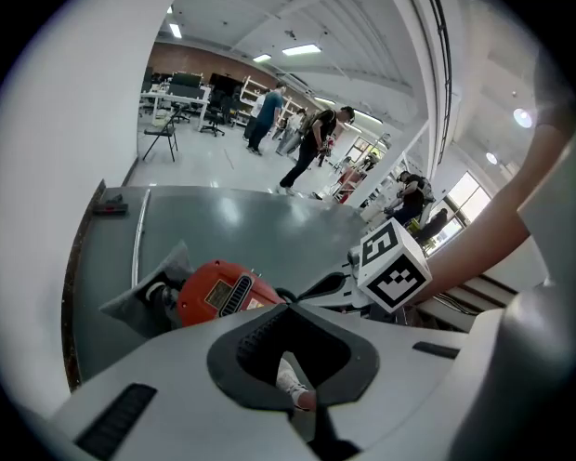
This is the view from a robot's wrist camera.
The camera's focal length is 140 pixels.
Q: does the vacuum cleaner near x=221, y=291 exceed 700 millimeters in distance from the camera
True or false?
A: false
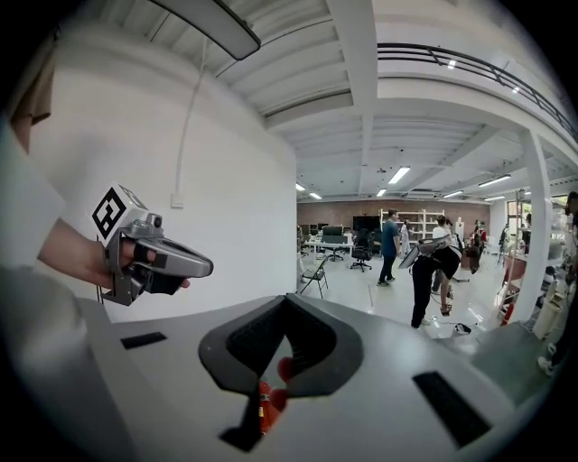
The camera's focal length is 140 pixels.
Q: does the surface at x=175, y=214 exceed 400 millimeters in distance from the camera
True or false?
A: true
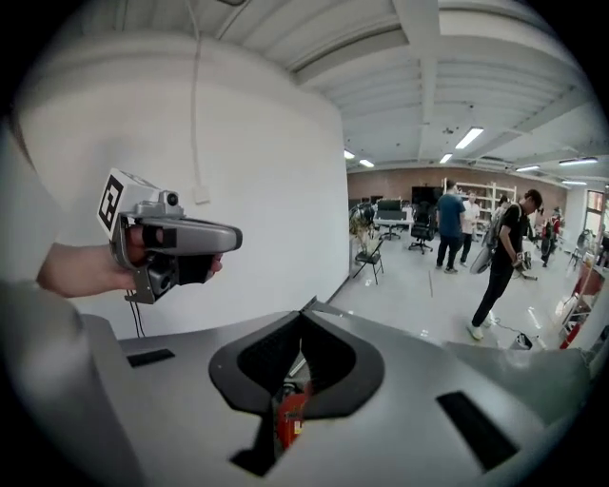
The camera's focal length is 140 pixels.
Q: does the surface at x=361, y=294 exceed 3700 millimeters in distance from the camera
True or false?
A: false
